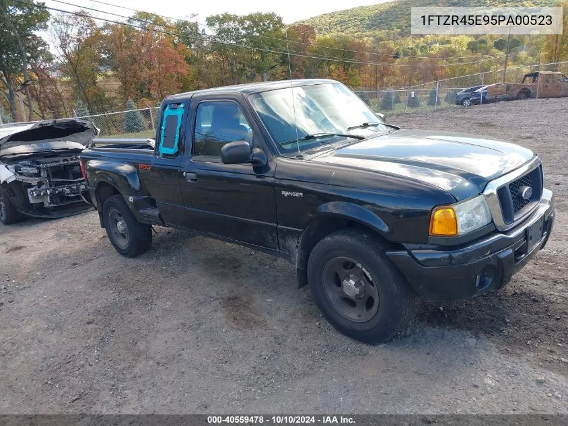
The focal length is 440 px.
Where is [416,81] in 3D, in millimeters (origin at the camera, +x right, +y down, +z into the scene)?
(13873, -13768, 45739)

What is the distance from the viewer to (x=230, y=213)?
422cm

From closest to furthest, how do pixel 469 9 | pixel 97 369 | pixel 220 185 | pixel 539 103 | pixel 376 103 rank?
pixel 97 369 → pixel 220 185 → pixel 539 103 → pixel 376 103 → pixel 469 9

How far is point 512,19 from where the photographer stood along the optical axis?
40764mm

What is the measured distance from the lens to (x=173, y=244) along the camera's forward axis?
6.22 metres

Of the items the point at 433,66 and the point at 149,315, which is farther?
the point at 433,66

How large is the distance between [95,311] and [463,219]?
12.1 feet

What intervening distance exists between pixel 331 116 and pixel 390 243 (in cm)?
166

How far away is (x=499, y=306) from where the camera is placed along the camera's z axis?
3.66m

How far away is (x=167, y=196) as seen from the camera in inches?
193

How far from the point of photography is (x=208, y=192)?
4.34m

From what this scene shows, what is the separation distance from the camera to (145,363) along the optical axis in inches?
140

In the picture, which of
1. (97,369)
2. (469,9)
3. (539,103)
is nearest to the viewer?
(97,369)

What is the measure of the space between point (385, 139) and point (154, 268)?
3264 millimetres

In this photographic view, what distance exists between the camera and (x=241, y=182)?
3.98 metres

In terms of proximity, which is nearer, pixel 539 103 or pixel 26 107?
pixel 539 103

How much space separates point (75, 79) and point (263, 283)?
4336 centimetres

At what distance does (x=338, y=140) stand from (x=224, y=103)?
3.82 ft

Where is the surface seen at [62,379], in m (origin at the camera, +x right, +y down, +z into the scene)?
(-1.75, 1.32, 3.46)

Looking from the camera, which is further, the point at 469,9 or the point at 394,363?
the point at 469,9

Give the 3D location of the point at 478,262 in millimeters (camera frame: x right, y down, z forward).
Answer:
(1268, 321, 2847)

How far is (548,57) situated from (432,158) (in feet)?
141

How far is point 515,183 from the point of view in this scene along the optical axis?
328 centimetres
